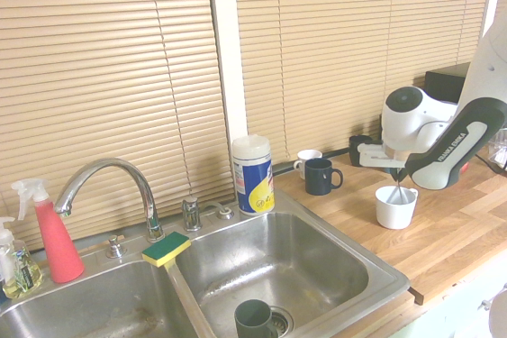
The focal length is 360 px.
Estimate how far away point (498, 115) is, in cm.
52.1
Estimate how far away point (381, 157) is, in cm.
88.3
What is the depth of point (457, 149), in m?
0.598
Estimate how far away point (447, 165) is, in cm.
63.6
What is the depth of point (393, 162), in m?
0.889
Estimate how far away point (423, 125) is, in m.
0.727
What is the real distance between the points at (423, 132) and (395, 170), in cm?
23.7
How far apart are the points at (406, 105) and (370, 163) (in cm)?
24.5
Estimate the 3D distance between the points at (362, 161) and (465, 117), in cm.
37.4
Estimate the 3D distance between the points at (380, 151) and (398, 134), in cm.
12.3
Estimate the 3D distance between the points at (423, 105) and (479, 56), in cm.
17.4
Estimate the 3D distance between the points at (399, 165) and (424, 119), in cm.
20.8
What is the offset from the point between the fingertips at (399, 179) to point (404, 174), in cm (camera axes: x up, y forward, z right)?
1.6, -5.2, -0.6
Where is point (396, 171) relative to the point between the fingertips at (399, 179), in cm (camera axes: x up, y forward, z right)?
2.4, -5.5, -2.8
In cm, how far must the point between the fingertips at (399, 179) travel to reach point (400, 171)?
6.7
